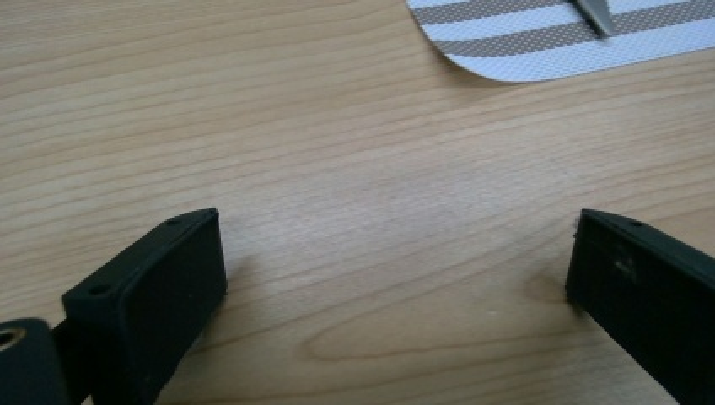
Prompt: Say which is nearer to the lens: the striped placemat at pixel (542, 41) or pixel (619, 307).
Response: pixel (619, 307)

Prompt: What's the range from the camera to pixel (574, 149) in m?
Response: 0.118

Prompt: I'd like to know how much farther pixel (61, 41) is than pixel (671, 355) from where the camera is. Give it in m.
Response: 0.079

Prompt: Let me know the depth of pixel (562, 270). Give it in m.
Response: 0.100

Prompt: From pixel (619, 307), how far is the striped placemat at pixel (542, 41) in m?
Response: 0.107

Prompt: what's the real distance pixel (326, 71) to pixel (61, 41)
Give it in m.
Response: 0.105

Prompt: What's the depth to pixel (326, 71) in m?
Response: 0.133

